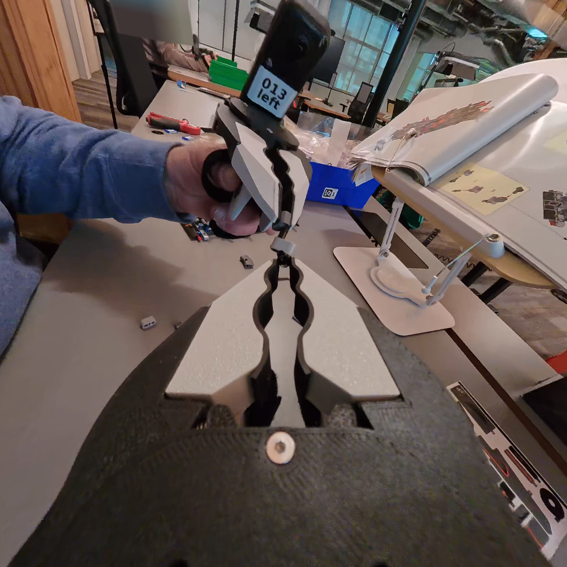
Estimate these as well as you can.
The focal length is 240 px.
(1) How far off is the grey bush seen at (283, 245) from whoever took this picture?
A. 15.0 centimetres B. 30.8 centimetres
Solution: A
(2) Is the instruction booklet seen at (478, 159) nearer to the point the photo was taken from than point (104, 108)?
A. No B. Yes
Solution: B
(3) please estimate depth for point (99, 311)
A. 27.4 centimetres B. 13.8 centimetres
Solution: A
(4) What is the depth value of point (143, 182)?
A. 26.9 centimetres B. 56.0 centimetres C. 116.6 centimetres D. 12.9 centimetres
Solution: A
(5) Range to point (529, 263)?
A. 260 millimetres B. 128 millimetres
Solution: A
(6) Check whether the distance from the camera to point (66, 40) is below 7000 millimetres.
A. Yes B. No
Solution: A
